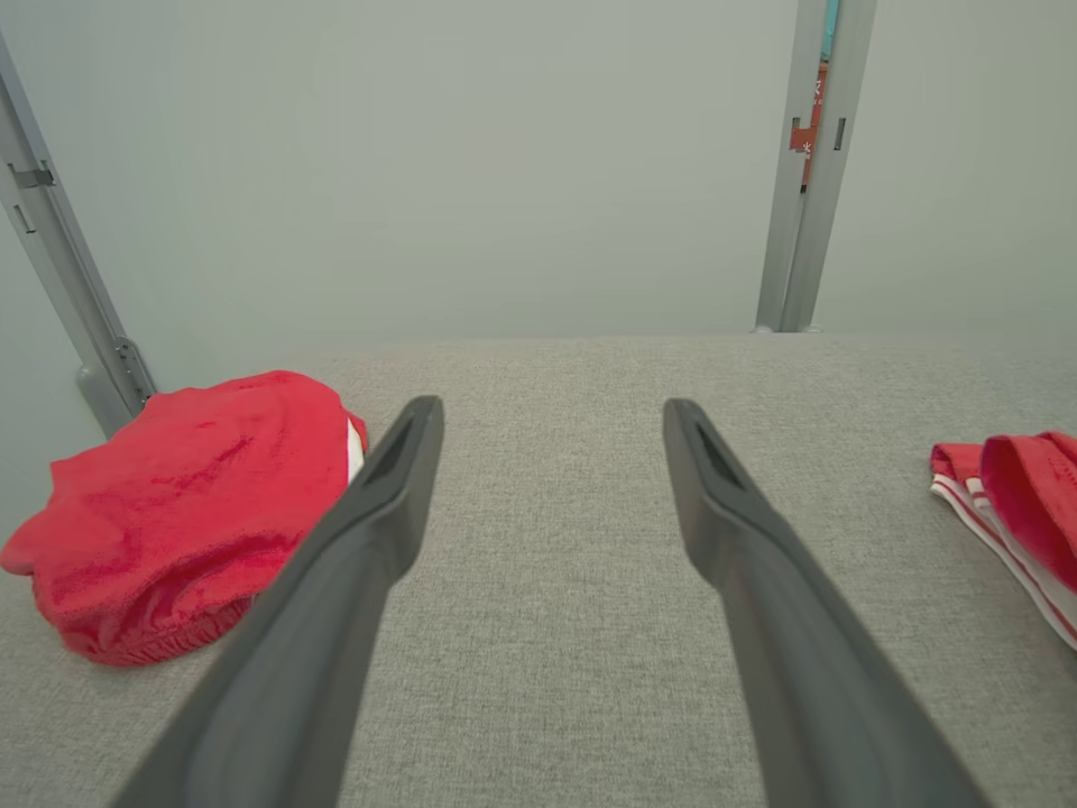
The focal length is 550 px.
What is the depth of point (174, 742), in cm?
5.1
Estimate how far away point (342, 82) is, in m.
0.648
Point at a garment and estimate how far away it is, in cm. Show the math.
Pixel: (184, 508)
Edge pixels: (48, 621), (332, 391)
Span in the image = √((332 - 48)² + (621 - 391)²) = 365 px
True span ≈ 16.8 cm
Distance = focal length × true span / span in the image = 550 × 16.8 / 365 = 25.3 cm
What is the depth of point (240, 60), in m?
0.643
